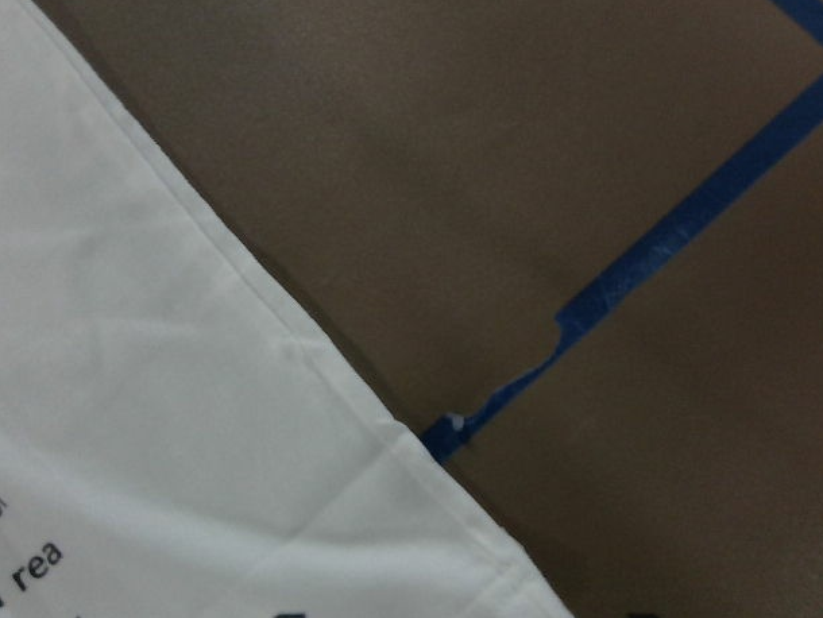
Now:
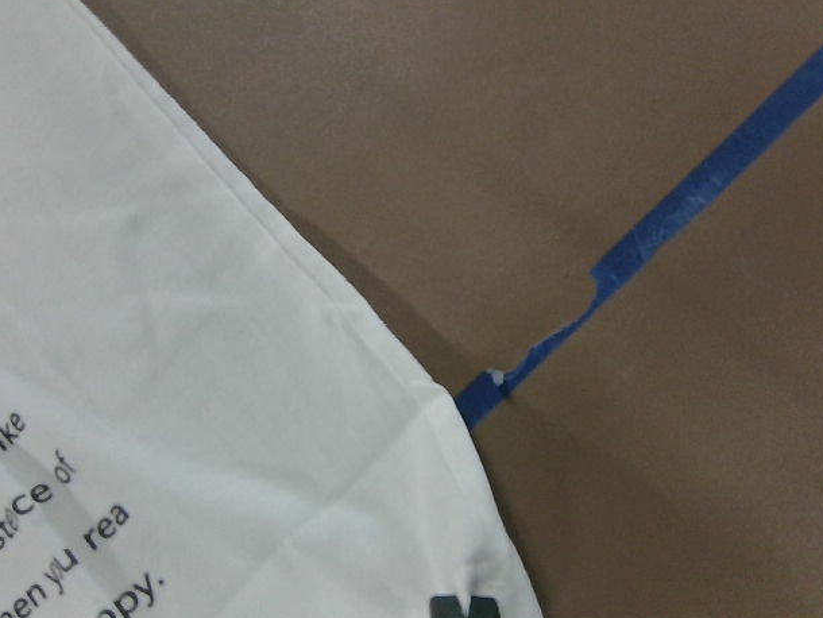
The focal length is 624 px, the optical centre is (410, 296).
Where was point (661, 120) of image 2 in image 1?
[629, 170]
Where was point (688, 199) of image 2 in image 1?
[654, 249]
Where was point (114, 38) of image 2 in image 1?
[79, 56]
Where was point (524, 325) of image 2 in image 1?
[486, 369]
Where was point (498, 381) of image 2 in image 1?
[458, 425]
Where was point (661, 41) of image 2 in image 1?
[632, 91]
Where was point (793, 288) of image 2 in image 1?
[755, 342]
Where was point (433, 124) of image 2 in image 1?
[403, 161]
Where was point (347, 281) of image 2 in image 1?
[307, 316]
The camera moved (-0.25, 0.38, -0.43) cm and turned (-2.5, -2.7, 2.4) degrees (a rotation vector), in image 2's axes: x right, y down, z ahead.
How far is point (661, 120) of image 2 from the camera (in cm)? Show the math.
Same point in image 1: (629, 170)
Lens distortion: small
Without the rotation = (629, 170) rotated by (2.5, 2.7, -2.4) degrees = (659, 129)
Parallax in y = 129 - 120 = 9 px, too small to triangulate
Estimated depth ≈ 18.4 cm
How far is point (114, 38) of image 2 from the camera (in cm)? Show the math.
Same point in image 1: (79, 56)
Lens distortion: small
Without the rotation = (79, 56) rotated by (2.5, 2.7, -2.4) degrees = (100, 44)
Parallax in x = 100 - 114 = -14 px
Pixels from centre = 100 - 410 = -310 px
Depth = (focal length · move right - pixels from centre · move ahead) / parallax = (624 · (-0.25) - (-310) · (-0.43)) / (-14) = (-156 - 133.3) / (-14) = -289.3 / (-14) = 20.7 cm
